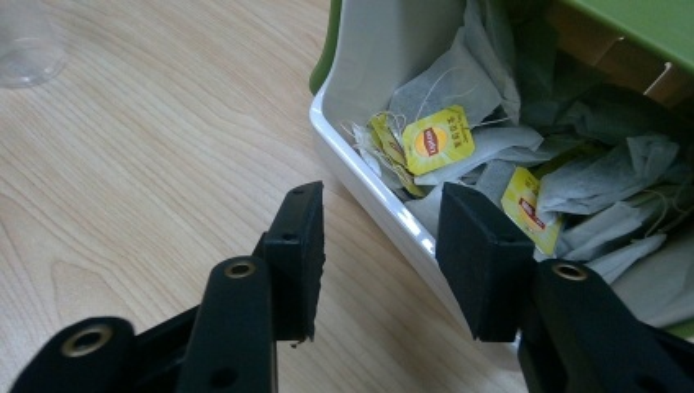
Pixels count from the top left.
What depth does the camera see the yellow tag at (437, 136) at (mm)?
Somewhere near 161 mm.
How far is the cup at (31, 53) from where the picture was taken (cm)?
The depth is 22.3 cm.
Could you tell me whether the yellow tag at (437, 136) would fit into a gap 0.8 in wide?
no
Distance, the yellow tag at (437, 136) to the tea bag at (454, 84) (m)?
approx 0.027 m
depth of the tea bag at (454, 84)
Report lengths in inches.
6.5 in or so.
